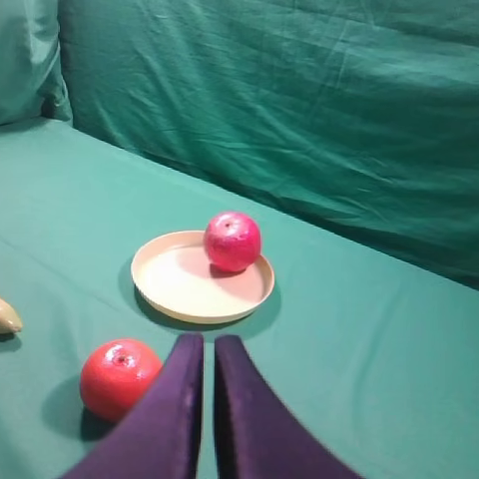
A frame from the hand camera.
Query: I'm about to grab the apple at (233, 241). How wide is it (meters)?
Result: That'd be about 0.079 meters.
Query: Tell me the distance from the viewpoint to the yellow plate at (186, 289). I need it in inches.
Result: About 25.5 inches from the camera.
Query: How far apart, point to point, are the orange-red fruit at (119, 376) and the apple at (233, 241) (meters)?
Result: Close to 0.267 meters.
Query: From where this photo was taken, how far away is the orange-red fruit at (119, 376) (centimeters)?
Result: Estimated at 42.8 centimeters.
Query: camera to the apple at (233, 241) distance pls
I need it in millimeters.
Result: 643 millimeters from the camera.
